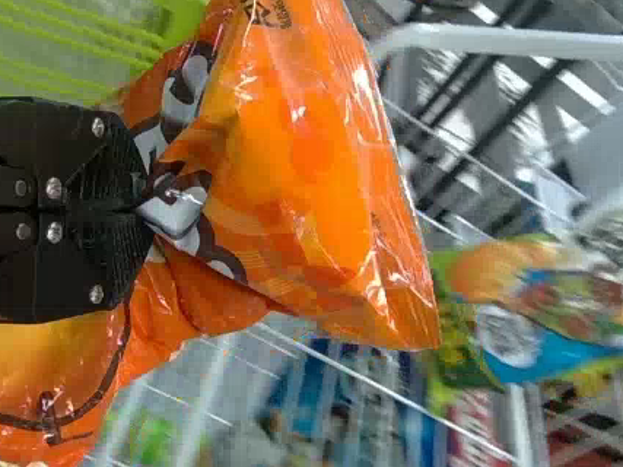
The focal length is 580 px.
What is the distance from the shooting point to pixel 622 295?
375mm

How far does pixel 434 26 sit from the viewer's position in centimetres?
41.0

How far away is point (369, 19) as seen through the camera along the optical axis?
2.250m

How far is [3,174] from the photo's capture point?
0.393ft

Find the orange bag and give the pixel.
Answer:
(312, 183)

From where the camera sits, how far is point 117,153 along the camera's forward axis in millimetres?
154

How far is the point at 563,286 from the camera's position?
40.3 cm

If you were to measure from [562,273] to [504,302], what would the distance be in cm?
4.9

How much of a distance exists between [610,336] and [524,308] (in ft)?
0.194

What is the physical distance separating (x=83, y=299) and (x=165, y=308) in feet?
0.131

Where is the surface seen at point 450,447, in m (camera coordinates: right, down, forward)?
(0.102, 0.157, 0.423)

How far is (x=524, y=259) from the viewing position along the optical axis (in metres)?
0.445

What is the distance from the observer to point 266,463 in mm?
499

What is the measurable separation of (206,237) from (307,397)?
15.11 inches

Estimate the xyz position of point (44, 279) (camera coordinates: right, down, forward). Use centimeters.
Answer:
(-5.9, 1.0, 13.2)

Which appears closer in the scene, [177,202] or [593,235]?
[177,202]

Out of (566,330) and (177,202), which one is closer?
(177,202)

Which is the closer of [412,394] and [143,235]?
[143,235]
